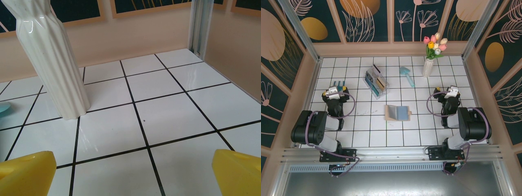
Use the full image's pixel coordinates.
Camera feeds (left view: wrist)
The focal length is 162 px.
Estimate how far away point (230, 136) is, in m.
0.215
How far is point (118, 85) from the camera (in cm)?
34.8
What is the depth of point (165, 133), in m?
0.232
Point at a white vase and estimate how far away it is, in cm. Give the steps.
Location: (53, 61)
Edge pixels: (31, 63), (70, 44)
Span in the image = √((70 − 31)² + (63 − 44)²) = 43 px
Actual span ≈ 5.7 cm
Depth = focal length × actual span / span in the image = 162 × 5.7 / 43 = 21.5 cm
